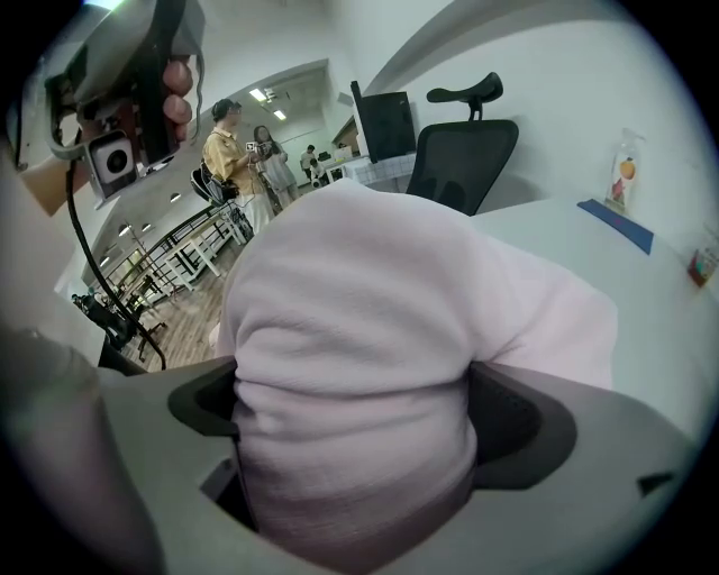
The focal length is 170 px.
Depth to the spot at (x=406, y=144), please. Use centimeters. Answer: 107
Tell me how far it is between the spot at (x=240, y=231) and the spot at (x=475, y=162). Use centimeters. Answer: 409
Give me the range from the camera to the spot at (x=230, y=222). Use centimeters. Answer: 315
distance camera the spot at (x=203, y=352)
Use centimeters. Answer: 131
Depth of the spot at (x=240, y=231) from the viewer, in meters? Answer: 3.20
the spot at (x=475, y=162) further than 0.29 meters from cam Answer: yes
